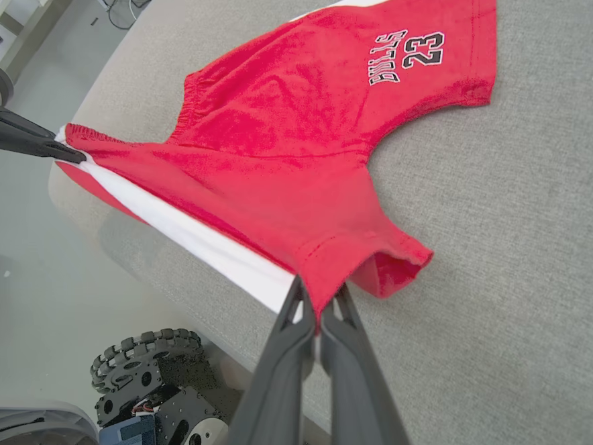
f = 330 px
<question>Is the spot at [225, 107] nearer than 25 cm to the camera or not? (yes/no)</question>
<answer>no</answer>
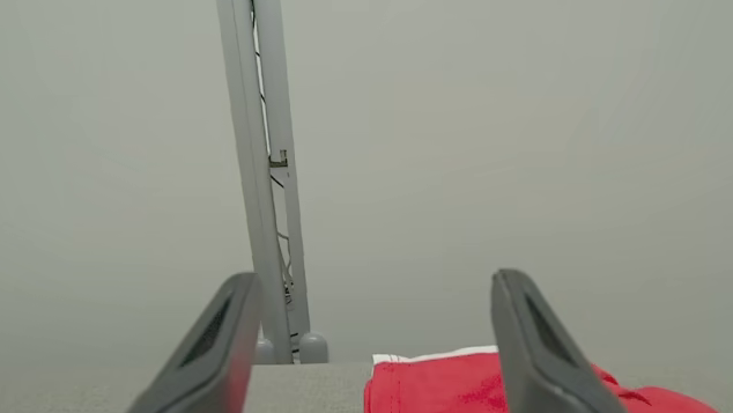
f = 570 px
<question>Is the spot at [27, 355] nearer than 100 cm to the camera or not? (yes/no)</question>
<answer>yes</answer>
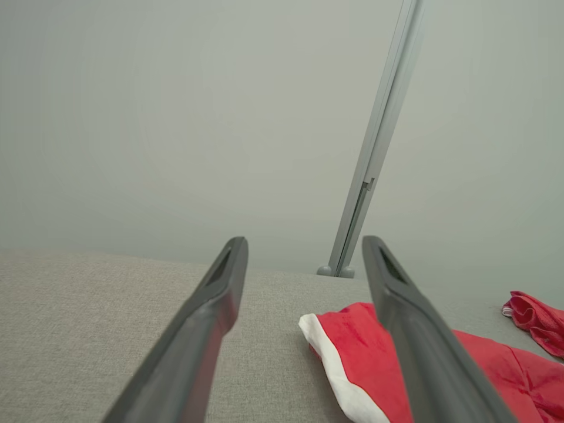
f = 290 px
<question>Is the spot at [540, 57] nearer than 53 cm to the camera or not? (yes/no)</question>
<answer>no</answer>
